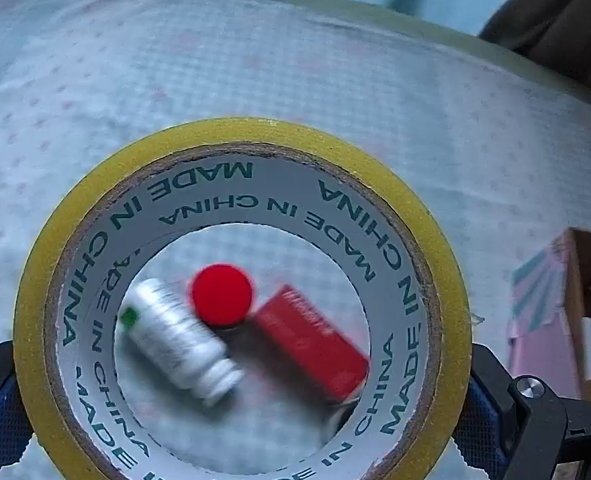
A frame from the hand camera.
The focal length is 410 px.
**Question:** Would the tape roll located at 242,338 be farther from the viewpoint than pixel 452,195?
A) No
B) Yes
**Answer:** A

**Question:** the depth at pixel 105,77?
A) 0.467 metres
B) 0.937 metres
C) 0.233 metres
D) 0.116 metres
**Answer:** A

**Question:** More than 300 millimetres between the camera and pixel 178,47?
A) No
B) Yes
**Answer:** B

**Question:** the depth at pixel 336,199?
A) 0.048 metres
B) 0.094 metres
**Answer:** B

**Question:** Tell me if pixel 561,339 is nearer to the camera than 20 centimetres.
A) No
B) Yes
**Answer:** A

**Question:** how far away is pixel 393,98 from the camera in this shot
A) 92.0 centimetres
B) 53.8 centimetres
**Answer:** B

